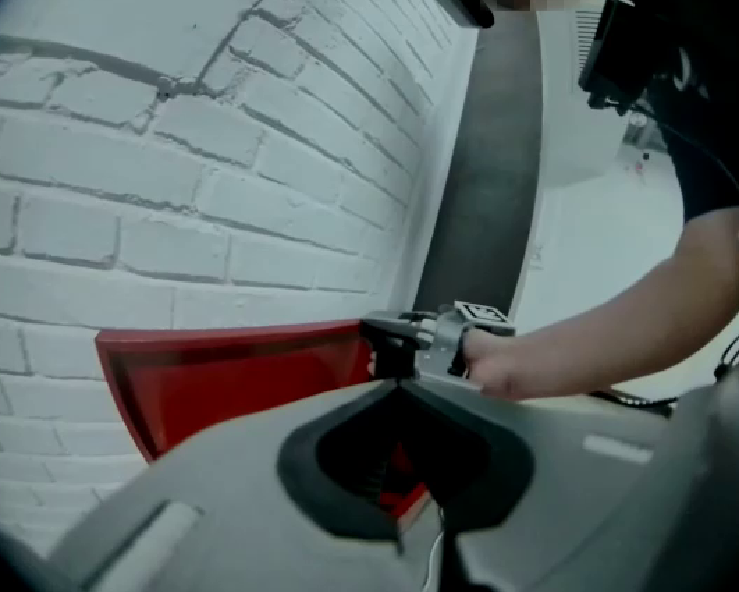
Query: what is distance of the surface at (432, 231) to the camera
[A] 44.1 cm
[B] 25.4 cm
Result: A
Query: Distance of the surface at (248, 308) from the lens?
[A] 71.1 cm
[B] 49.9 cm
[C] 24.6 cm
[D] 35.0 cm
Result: C
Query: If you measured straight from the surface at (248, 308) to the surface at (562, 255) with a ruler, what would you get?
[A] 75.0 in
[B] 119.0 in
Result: B
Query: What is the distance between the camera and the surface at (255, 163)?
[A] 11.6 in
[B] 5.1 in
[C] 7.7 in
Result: C
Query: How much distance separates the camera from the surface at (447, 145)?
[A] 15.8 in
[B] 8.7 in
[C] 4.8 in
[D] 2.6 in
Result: A
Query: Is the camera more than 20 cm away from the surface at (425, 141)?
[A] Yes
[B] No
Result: A
